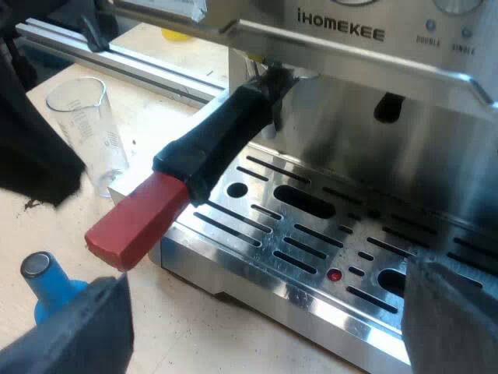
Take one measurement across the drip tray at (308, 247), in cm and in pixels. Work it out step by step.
Actual size ≈ 13.1 cm
Opposite edges: (295, 330), (366, 189)
Size in the image = √((366 - 295)² + (330 - 189)²) = 158 px
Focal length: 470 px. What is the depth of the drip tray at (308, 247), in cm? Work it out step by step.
Distance from the camera = focal length × actual size / size in the image = 470 × 13.1 / 158 = 39.0 cm
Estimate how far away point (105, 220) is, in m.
0.210
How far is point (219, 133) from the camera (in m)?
0.250
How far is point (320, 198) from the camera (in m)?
0.397
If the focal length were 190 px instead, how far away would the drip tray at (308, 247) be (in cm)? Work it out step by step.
Distance from the camera = focal length × actual size / size in the image = 190 × 13.1 / 158 = 15.8 cm
